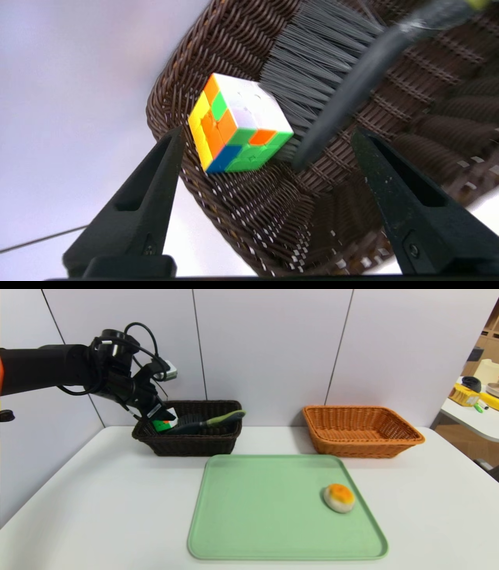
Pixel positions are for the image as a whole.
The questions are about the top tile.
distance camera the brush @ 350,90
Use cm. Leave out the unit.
16.7
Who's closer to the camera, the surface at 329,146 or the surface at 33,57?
surface at 33,57
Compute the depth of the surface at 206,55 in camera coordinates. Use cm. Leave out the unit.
20.0
